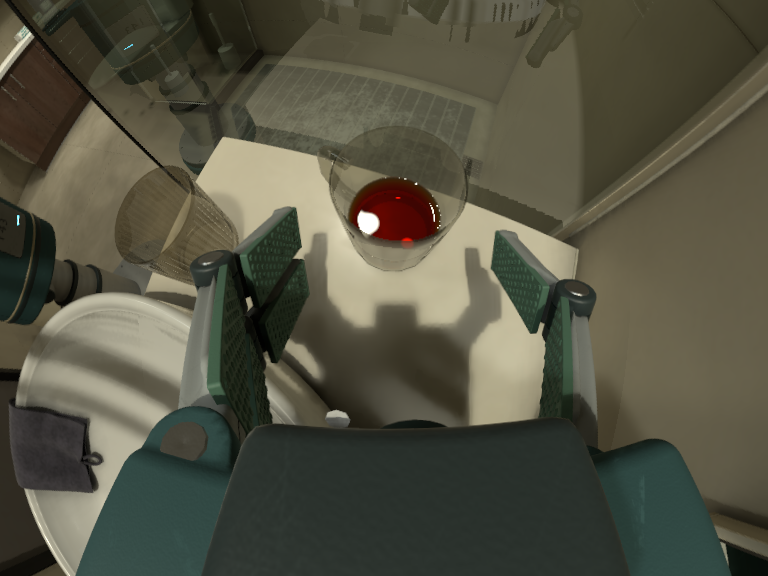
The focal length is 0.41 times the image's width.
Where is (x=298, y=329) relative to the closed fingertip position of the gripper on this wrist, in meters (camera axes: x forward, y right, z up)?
(0.089, -0.083, -0.051)

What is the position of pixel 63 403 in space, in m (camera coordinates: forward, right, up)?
(0.220, -0.392, -0.141)

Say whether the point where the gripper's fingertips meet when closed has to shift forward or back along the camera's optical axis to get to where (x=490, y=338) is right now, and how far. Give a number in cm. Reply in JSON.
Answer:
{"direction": "forward", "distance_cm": 9.1}

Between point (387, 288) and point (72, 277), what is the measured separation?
0.95 meters

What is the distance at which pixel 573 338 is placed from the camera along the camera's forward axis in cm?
9.2

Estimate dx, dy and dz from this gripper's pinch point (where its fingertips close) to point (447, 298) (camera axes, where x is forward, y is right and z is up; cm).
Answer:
(9.7, 4.8, -2.4)

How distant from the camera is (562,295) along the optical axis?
0.376 feet

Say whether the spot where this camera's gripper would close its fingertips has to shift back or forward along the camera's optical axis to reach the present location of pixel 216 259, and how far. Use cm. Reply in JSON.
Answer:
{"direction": "back", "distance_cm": 6.4}

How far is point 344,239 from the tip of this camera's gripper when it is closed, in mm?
119

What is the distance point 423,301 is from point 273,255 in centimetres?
15.6

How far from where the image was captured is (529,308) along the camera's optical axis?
13.5cm

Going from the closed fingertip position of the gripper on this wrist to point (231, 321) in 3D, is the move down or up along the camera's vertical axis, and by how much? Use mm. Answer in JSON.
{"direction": "down", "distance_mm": 26}

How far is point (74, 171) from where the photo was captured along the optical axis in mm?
1205

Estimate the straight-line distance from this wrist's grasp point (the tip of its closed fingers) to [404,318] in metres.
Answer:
0.10

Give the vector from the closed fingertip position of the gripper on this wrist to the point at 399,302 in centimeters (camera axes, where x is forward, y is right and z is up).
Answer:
(9.6, 0.5, -2.8)

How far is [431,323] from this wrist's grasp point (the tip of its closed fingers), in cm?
10.8

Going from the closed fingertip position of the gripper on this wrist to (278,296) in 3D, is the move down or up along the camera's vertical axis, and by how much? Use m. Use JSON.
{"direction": "down", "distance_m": 0.019}

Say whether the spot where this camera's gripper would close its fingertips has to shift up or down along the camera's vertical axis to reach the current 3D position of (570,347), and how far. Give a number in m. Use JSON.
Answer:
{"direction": "down", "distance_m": 0.034}

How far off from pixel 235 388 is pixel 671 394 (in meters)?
0.21

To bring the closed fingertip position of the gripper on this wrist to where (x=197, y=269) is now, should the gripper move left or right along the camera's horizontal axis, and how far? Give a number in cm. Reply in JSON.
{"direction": "left", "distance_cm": 8.0}
